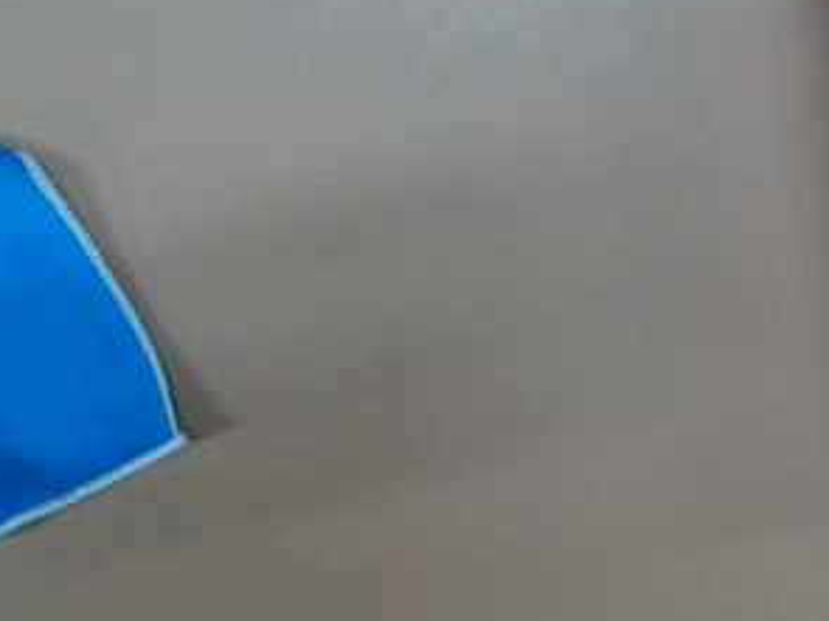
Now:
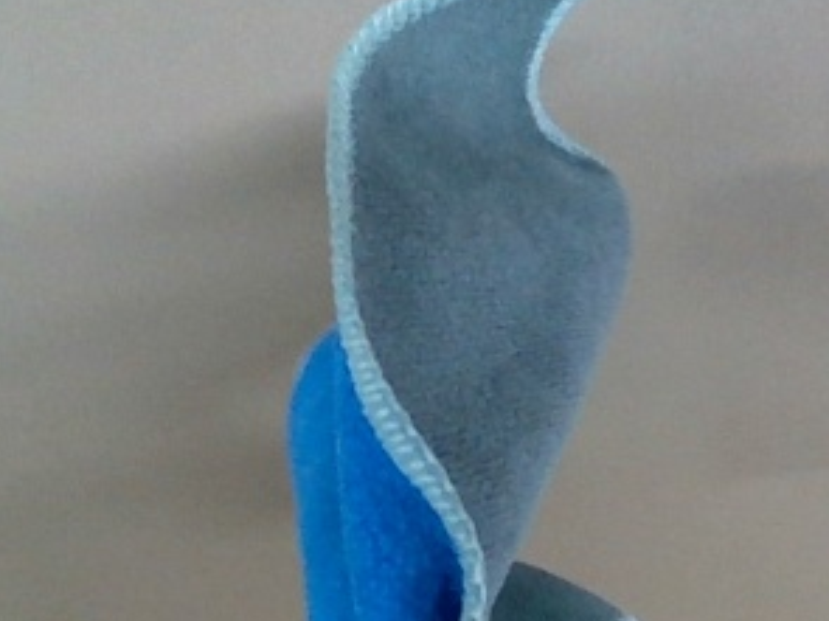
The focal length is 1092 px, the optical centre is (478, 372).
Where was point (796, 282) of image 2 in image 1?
[761, 360]
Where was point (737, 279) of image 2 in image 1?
[708, 362]
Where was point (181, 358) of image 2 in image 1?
[200, 474]
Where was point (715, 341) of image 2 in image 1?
[693, 419]
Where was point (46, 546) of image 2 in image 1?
out of view
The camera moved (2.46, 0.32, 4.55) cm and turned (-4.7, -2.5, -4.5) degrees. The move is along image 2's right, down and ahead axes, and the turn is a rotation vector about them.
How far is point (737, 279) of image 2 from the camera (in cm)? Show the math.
In image 1: (708, 362)
Lens distortion: small
Without the rotation = (708, 362) rotated by (4.7, 2.5, 4.5) degrees = (763, 292)
Parallax in x = 763 − 737 = 26 px
Pixels from centre = 763 − 478 = 285 px
Depth = (focal length × move right − pixels from centre × move ahead) / parallax = (1092 × 2.46 − 285 × 4.55) / 26 = (2686.32 − 1296.75) / 26 = 1389.57 / 26 = 53.4 cm
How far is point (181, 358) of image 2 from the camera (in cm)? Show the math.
In image 1: (200, 474)
Lens distortion: small
Without the rotation = (200, 474) rotated by (4.7, 2.5, 4.5) degrees = (248, 364)
Parallax in x = 248 − 181 = 67 px
Pixels from centre = 248 − 478 = -230 px
Depth = (focal length × move right − pixels from centre × move ahead) / parallax = (1092 × 2.46 − (-230) × 4.55) / 67 = (2686.32 − (-1046.5)) / 67 = 3732.82 / 67 = 55.7 cm
